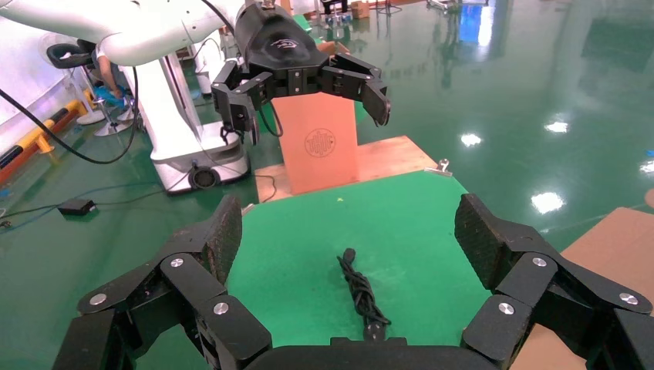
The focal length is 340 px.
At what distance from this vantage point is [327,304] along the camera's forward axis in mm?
572

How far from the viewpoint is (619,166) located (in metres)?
1.477

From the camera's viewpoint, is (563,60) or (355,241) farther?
(563,60)

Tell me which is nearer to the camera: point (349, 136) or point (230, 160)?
point (349, 136)

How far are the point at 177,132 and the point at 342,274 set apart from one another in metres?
1.404

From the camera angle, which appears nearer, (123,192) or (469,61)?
(123,192)

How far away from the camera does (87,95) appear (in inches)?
120.40

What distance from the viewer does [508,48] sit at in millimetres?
2856

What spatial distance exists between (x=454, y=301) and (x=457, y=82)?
2145 millimetres

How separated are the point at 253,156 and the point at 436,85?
135.1cm

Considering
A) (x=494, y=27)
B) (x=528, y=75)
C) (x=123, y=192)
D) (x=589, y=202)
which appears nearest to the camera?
(x=589, y=202)

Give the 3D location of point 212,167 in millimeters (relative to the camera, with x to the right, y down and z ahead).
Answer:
(-627, -113, 1805)

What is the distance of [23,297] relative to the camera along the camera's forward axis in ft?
4.513

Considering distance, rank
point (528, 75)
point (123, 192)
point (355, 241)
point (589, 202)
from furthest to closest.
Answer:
point (528, 75), point (123, 192), point (589, 202), point (355, 241)

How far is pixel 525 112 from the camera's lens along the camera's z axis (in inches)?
76.22

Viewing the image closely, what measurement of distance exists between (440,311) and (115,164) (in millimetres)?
2368

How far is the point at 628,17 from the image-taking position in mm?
3323

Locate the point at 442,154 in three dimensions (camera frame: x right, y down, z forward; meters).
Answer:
(0.557, -0.169, 1.656)

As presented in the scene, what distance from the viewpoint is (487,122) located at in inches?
74.16

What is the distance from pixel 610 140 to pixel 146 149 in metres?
2.805

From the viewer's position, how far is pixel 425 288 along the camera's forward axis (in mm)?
587

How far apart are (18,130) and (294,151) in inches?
96.86

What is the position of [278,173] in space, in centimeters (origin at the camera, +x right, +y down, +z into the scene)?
(-27.4, -8.1, 183.3)
